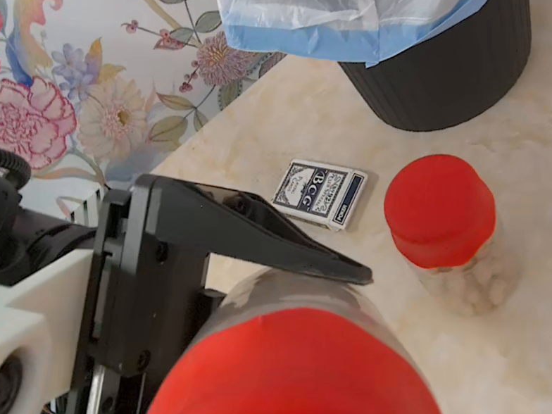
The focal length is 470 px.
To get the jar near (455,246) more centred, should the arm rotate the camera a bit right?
yes
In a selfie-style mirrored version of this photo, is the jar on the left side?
yes
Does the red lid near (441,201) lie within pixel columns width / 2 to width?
yes
